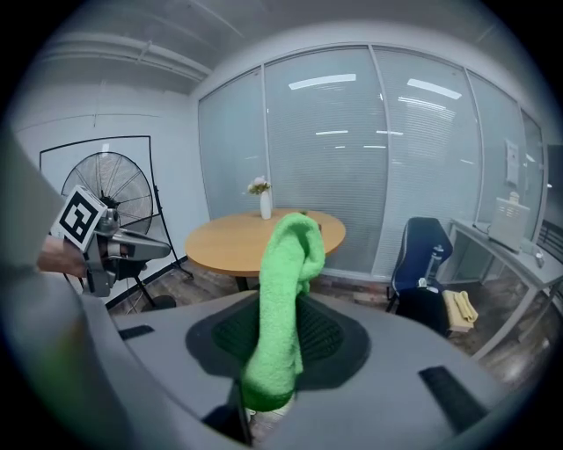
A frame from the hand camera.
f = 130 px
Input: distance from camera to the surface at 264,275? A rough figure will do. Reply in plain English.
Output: In this image, the depth of the surface at 264,275 is roughly 0.1 m.
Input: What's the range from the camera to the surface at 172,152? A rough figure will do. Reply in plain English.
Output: In this image, the depth of the surface at 172,152 is roughly 1.3 m.
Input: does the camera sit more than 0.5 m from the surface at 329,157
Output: Yes.
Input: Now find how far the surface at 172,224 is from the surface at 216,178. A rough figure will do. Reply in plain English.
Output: The distance from the surface at 216,178 to the surface at 172,224 is 0.9 m.
